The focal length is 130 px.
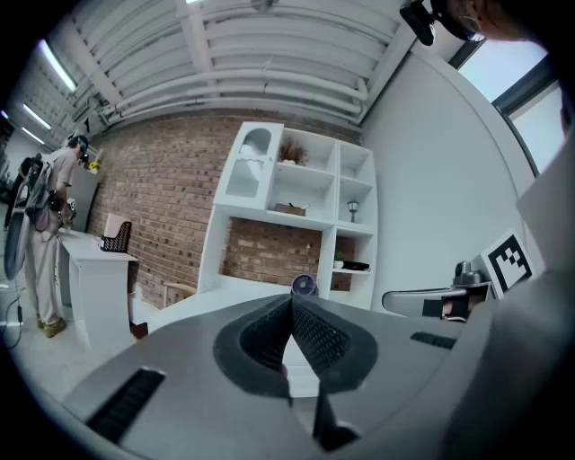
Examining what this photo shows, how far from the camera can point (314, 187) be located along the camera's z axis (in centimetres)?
100.1

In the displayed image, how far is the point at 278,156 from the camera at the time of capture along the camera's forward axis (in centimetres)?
82.7

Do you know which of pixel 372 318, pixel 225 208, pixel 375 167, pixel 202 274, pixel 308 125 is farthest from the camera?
pixel 308 125

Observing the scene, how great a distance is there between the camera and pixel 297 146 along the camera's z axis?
2.807 feet

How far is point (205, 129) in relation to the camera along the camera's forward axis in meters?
1.117

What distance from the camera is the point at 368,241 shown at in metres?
0.818

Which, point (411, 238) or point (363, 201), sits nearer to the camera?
point (411, 238)

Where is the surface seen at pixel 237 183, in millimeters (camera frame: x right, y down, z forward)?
(-293, -253, 726)

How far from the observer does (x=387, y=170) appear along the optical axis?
3.024ft

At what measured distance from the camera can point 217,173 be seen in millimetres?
1049

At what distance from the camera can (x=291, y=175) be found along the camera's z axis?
0.887 metres

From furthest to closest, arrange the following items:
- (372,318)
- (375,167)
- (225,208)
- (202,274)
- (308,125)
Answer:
1. (308,125)
2. (375,167)
3. (225,208)
4. (202,274)
5. (372,318)

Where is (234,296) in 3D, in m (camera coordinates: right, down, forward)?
(-0.319, 0.407, 0.719)

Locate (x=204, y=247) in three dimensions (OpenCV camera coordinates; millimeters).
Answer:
(-454, 105, 655)

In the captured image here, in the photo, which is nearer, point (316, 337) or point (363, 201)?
point (316, 337)

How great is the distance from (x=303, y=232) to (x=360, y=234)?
41.8cm

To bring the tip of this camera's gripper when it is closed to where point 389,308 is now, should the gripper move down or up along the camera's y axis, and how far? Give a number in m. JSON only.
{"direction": "down", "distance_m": 0.044}

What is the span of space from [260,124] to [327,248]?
3.150 feet

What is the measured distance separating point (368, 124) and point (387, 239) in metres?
1.320

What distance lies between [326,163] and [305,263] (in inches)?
33.50

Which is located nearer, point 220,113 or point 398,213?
point 398,213

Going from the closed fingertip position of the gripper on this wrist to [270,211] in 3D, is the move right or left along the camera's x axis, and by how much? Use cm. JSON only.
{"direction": "left", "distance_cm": 10.8}

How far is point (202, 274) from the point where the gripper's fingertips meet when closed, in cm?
74.2

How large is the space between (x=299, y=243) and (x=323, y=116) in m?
1.475

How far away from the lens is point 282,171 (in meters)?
0.848

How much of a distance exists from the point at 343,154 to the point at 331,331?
118.7 centimetres

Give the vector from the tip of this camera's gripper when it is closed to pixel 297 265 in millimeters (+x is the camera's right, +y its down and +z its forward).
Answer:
(57, 228, 885)
